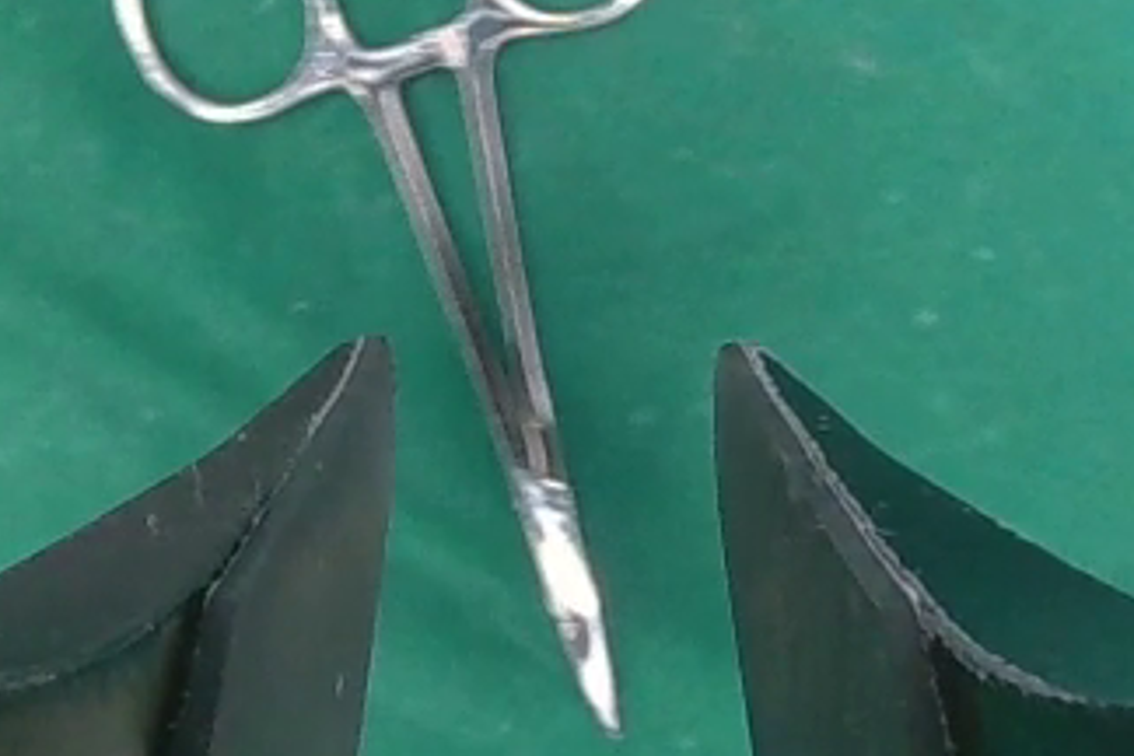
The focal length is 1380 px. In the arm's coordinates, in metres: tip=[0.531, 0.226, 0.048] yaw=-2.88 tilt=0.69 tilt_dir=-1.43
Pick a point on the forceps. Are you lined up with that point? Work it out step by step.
Forceps: at (533, 453)
Spot straight below the gripper: (532, 303)
Gap right in the picture ~ 0.000 m
Gap up in the picture ~ -0.021 m
Picture right, in the arm's axes = (cos(yaw), sin(yaw)) = (cos(-2.88), sin(-2.88)) = (-0.966, -0.259)
Picture up, in the arm's axes = (-sin(yaw), cos(yaw)) = (0.259, -0.966)
Move = gap right * picture right + gap up * picture up = 0.000 * (-0.966, -0.259) + (-0.021) * (0.259, -0.966) = (-0.005, 0.020) m
New position = tip + move = (0.531, 0.226) + (-0.005, 0.020) = (0.526, 0.246) m
Length of the move = sqrt((-0.005)**2 + 0.020**2) = 0.021 m
Lined up (within 0.02 m)? 0.021 >= 0.02, so no
